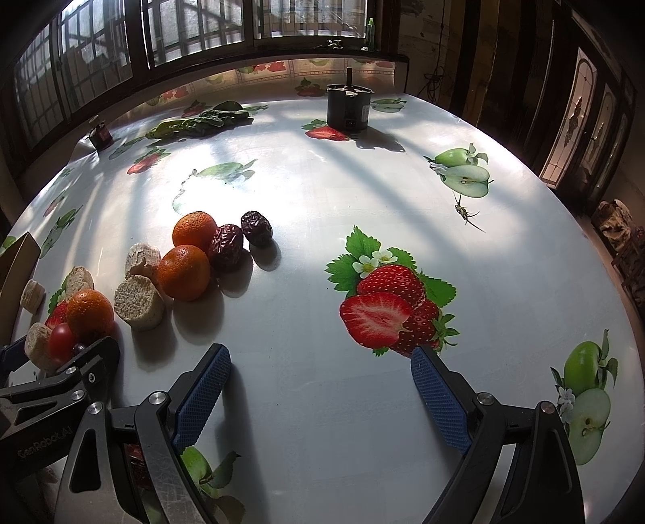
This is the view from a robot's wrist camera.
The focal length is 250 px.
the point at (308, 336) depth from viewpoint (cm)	12
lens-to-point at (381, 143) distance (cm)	26
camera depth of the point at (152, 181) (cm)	23
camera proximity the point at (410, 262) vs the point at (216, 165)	point at (410, 262)
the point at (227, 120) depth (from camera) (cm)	30
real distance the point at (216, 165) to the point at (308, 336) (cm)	22
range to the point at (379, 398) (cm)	10
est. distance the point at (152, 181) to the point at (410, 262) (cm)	28
